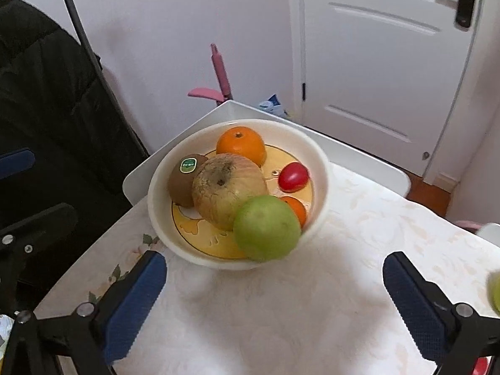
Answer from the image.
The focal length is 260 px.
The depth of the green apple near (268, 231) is 0.18 metres.
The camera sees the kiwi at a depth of 0.26 metres.
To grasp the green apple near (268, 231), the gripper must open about 0.05 metres.
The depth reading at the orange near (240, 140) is 0.28 metres.
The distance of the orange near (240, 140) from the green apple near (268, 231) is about 0.13 metres.
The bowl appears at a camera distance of 0.32 metres.
